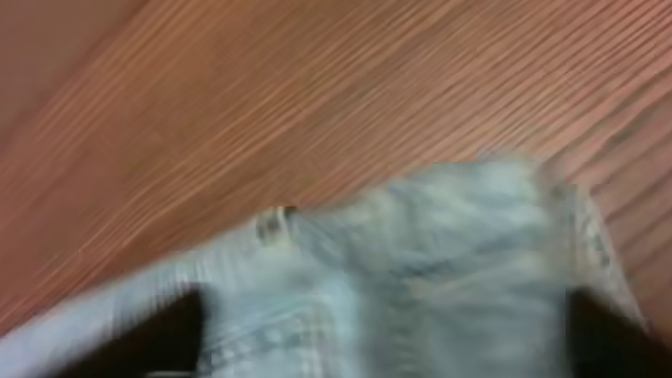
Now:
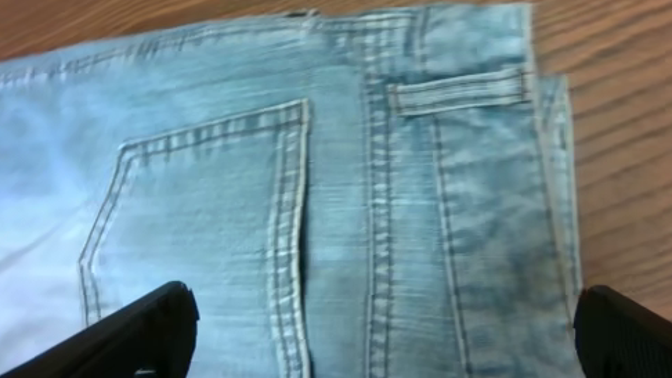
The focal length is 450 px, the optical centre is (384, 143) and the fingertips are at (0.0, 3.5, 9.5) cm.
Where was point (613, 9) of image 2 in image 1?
[608, 89]
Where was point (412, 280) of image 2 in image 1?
out of view
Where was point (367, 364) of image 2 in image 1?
out of view
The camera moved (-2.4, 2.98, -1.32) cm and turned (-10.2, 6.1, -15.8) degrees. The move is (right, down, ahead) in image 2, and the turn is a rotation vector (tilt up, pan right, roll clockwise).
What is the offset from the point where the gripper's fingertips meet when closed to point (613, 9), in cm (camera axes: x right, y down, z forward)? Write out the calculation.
In image 1: (608, 89)
Lens distortion: small
Without the rotation = (608, 89) rotated by (10.2, -6.1, 15.8) degrees = (573, 67)
Disparity in y = 67 - 9 = 58 px
Pixels from centre = 67 - 143 = -76 px
Depth = (focal length · move down - pixels from centre · move ahead) / disparity = (450 · 2.98 - (-76) · (-1.32)) / 58 = (1341 - 100.32) / 58 = 1240.68 / 58 = 21.4 cm
Right of the camera ≈ 11.0 cm
Down from the camera ≈ -6.5 cm
Offset = (right, down, depth) - fingertips = (11.0, -6.5, 21.4) - (0.0, 3.5, 9.5) = (11.0, -10.0, 11.9) cm
Between the fingers? no
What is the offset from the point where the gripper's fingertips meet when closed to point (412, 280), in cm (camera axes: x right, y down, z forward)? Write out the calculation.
In image 1: out of view, so can't triangulate
Depth ≈ 17.2 cm
Right of the camera = (x - centre x) · depth / focal length = (412 - 384) · 17.2 / 450 = 1.1 cm
Down from the camera = (y - centre y) · depth / focal length = (280 - 143) · 17.2 / 450 = 5.2 cm
Offset = (right, down, depth) - fingertips = (1.1, 5.2, 17.2) - (0.0, 3.5, 9.5) = (1.1, 1.7, 7.7) cm
Between the fingers? no
